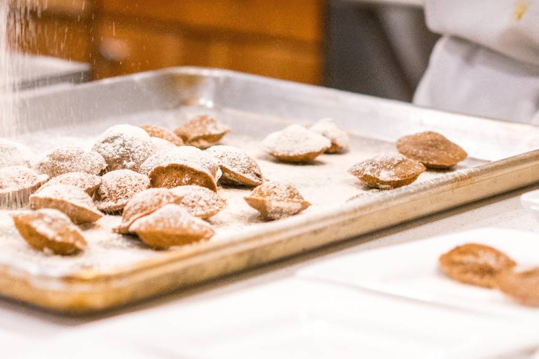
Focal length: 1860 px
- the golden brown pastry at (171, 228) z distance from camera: 100.9 centimeters
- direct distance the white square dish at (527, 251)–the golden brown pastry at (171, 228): 19.1 centimeters
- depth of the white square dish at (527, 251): 98.7 centimeters
